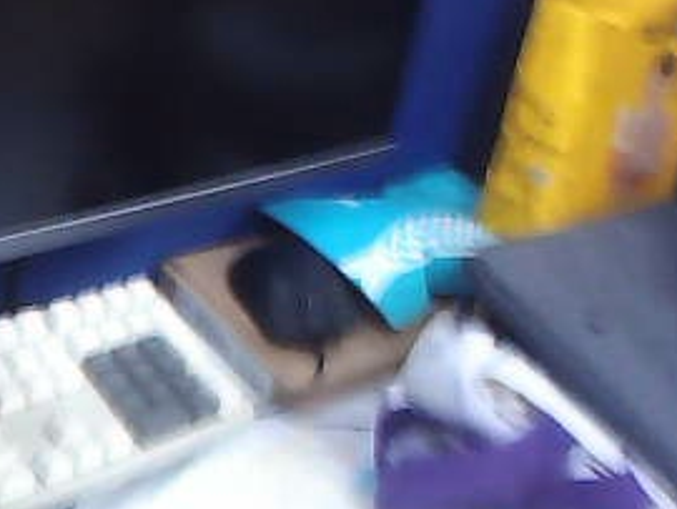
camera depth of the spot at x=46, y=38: 526 millimeters
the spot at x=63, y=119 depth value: 560 millimeters
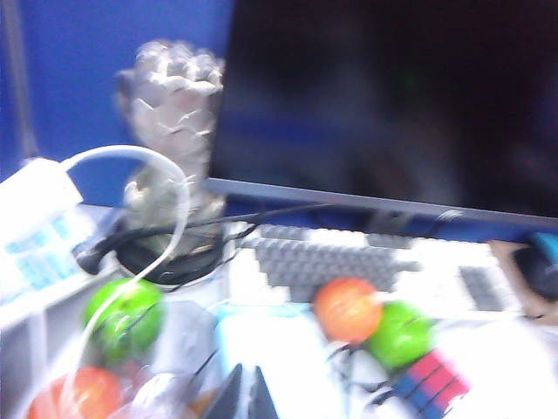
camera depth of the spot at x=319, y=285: 530 millimeters
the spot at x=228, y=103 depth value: 355 millimeters
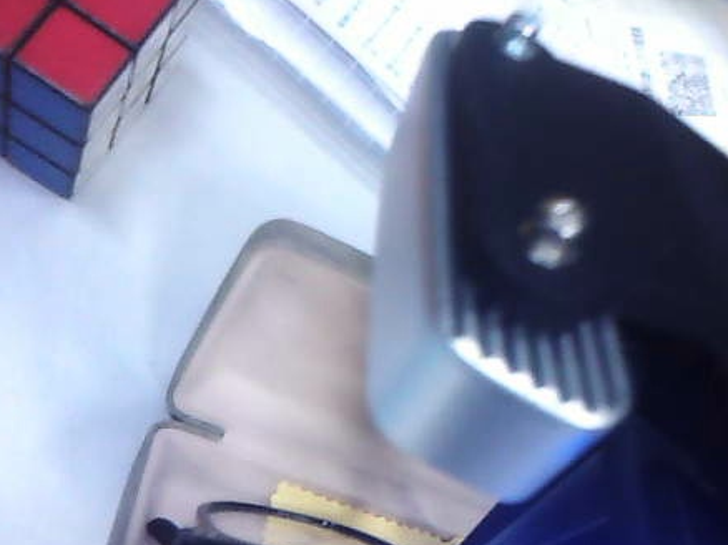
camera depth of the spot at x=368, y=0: 264 millimeters
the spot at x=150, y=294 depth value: 219 millimeters
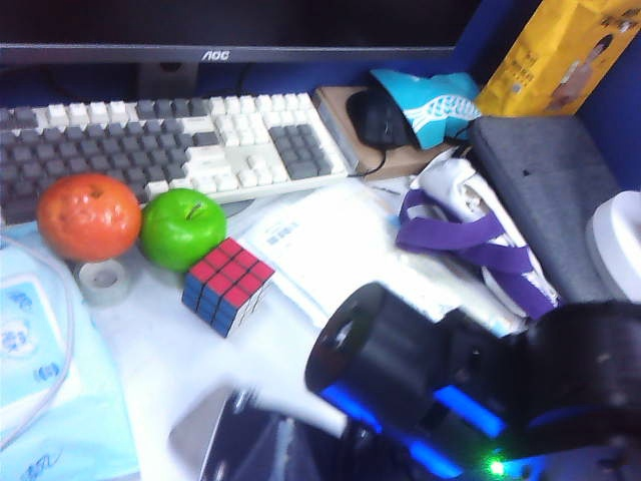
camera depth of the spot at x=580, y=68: 688 millimeters
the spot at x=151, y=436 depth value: 362 millimeters
